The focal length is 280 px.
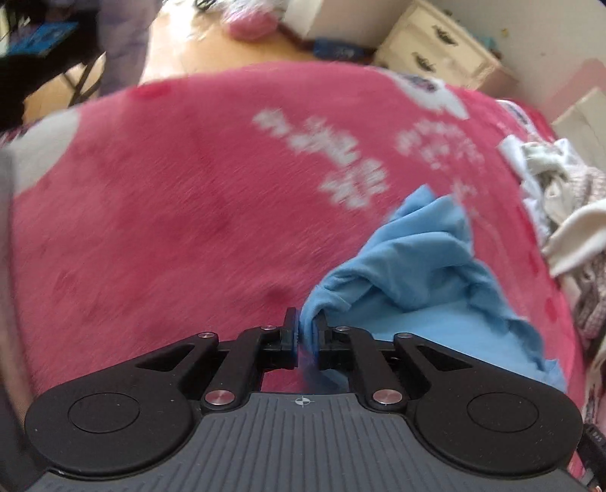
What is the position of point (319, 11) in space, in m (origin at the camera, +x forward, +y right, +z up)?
(0.988, 0.073, 1.098)

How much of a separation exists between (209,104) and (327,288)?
0.191 metres

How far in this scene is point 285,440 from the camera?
48 mm

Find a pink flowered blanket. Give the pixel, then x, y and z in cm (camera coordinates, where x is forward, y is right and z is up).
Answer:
(170, 208), at (17.6, -9.0, 2.6)

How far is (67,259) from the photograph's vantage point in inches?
5.38

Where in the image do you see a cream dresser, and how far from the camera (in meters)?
(435, 41), 0.911 meters

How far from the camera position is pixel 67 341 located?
0.121m

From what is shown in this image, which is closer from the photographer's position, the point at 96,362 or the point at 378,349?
the point at 378,349

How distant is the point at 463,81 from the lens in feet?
2.998

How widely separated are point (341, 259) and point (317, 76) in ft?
0.752

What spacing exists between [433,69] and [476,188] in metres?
1.042

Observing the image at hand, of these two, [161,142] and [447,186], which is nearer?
[161,142]

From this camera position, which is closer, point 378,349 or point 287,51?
point 378,349

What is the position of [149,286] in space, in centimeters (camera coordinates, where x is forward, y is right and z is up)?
(15.4, -9.4, -2.4)

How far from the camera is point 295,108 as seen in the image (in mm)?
254

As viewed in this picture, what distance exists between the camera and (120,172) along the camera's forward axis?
0.171 m

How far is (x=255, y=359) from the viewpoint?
0.079m

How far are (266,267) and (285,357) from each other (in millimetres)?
96

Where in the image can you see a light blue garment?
(424,265)

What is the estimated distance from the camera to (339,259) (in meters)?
0.207
